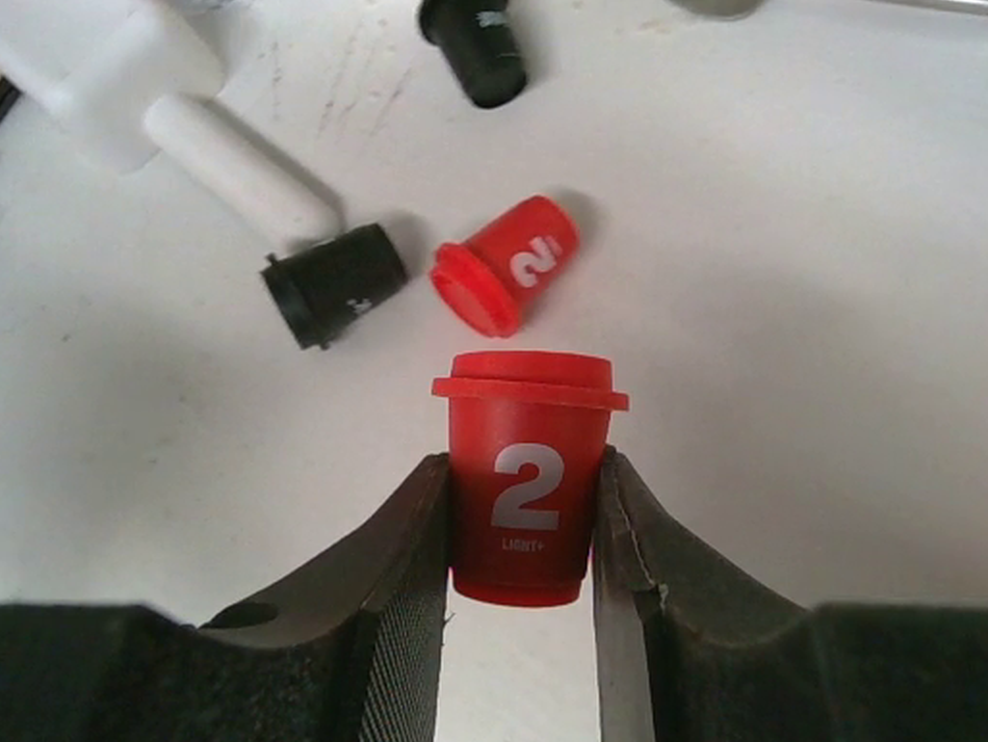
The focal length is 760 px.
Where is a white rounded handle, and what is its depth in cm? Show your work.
Position in the image: (220, 159)
Edges: (220, 198), (261, 149)
Apparent size = sqrt((261 - 220)^2 + (198 - 149)^2) = 64 px
True size: about 2.5 cm
Depth = focal length * true size / apparent size = 760 * 2.5 / 64 = 29.7 cm
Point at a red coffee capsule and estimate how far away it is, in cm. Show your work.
Position in the image: (528, 411)
Edges: (530, 353), (530, 606)
Apparent size = 606 - 353 = 253 px
True size: about 4.4 cm
Depth = focal length * true size / apparent size = 760 * 4.4 / 253 = 13.2 cm
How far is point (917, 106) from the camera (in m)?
0.25
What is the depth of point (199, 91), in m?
0.31
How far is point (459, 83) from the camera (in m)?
0.28
